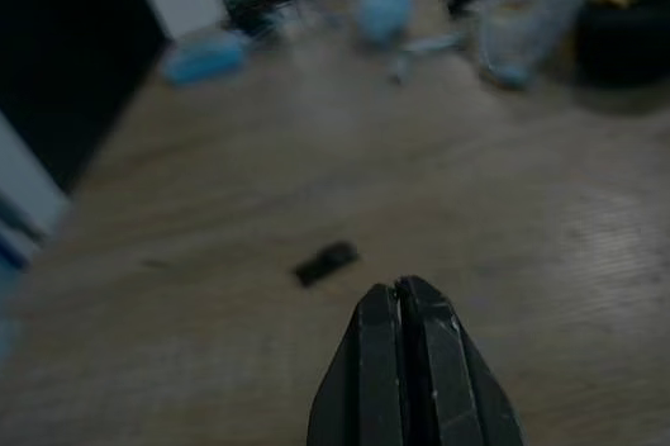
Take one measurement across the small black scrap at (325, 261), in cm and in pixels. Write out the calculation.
Real size ≈ 3.3 cm
Endpoints: (298, 277), (352, 247)
Size in pixels = √((352 − 298)² + (277 − 247)²) = 62 px
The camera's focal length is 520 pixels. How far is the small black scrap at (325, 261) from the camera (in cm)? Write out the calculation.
Distance = focal length × real size / size in pixels = 520 × 3.3 / 62 = 27.7 cm
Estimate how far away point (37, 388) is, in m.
0.27
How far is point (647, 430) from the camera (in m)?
0.17
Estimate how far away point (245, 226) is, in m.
0.32
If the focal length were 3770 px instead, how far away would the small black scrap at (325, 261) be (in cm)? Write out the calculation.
Distance = focal length × real size / size in pixels = 3770 × 3.3 / 62 = 200.7 cm
